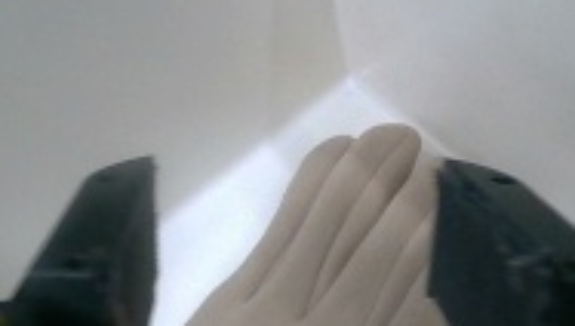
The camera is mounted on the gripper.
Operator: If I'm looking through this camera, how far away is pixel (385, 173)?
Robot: 9.4 inches
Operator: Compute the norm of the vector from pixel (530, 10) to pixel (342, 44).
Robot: 4.2 inches
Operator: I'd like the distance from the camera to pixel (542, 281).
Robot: 2.9 inches
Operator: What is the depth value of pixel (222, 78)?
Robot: 10.1 inches
